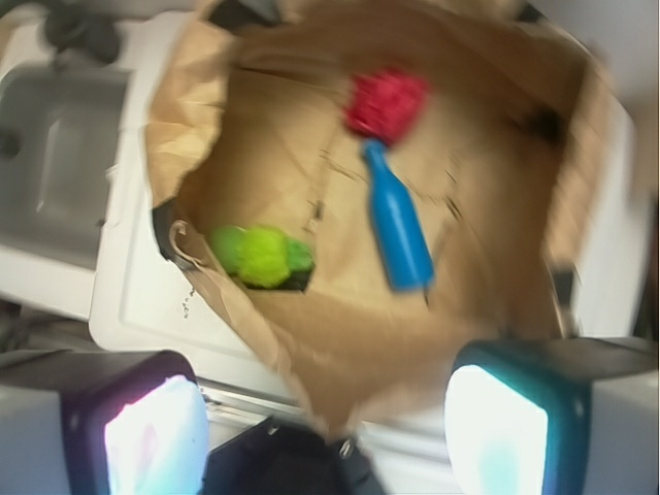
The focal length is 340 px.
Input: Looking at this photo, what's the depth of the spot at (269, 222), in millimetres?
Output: It's about 271 millimetres away.
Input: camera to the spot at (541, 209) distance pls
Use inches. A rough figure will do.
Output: About 10 inches from the camera.
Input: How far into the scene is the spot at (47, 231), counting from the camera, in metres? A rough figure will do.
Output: Maybe 0.31 metres.
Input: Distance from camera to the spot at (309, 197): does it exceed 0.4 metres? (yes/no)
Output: No.
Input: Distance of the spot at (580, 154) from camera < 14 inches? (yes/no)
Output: Yes.
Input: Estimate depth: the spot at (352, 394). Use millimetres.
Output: 154 millimetres, roughly.
